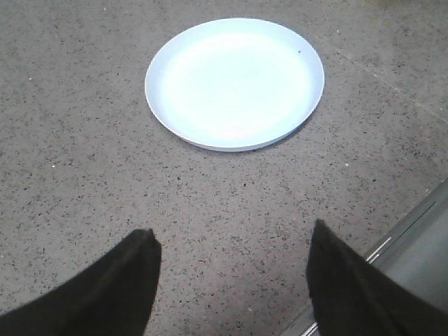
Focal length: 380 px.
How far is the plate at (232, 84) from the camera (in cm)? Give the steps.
True size ≈ 18.1 cm
Opposite edges: (145, 84), (323, 84)
Apparent size = 323 - 145 = 178 px
Distance from the camera = focal length * true size / apparent size = 380 * 18.1 / 178 = 38.6 cm
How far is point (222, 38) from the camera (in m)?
0.443
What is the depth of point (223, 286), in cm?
29.9
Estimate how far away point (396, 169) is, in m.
0.347
